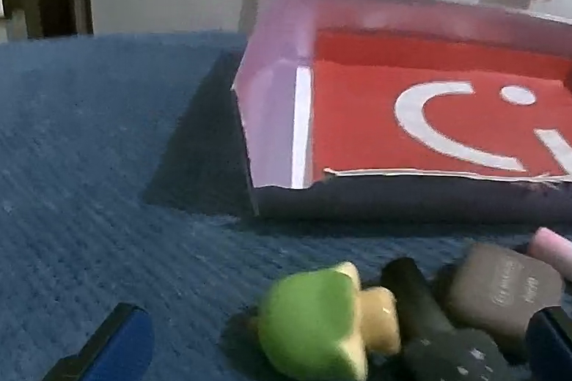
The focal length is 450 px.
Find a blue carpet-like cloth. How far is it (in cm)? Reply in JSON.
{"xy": [33, 187], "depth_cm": 21.9}
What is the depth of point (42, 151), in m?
0.250
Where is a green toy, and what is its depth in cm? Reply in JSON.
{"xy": [318, 322], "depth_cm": 13.8}
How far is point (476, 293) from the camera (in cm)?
16.7
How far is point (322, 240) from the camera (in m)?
0.210
